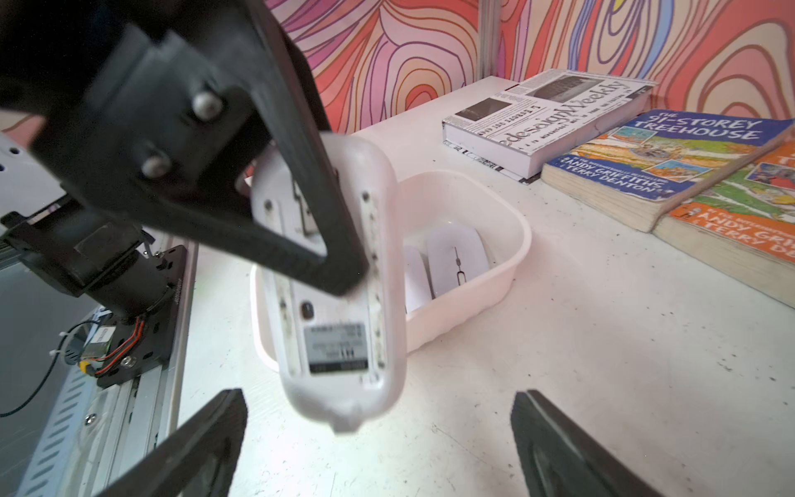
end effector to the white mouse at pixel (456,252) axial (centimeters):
19
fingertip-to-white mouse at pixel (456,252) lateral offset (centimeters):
right by 7
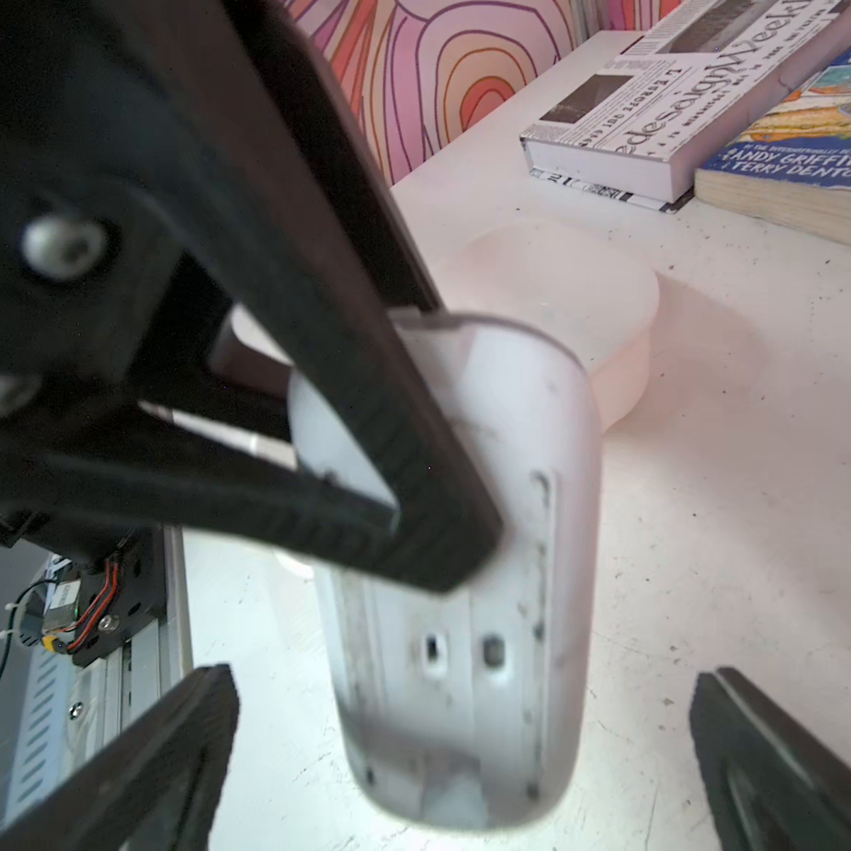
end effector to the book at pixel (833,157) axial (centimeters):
28
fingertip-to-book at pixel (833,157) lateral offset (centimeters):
right by 23
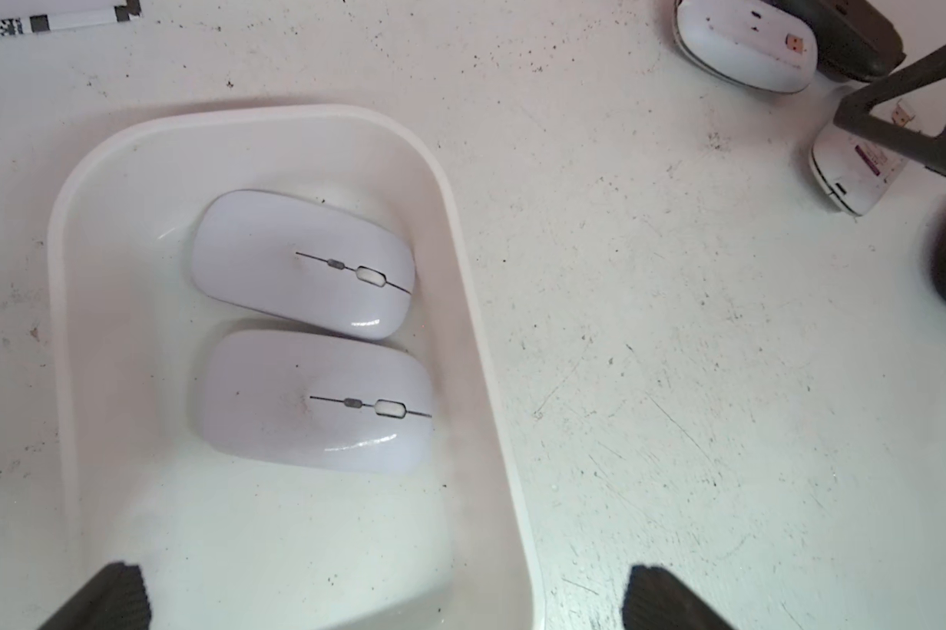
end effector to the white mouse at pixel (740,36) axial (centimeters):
32
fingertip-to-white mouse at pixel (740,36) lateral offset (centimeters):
right by 22
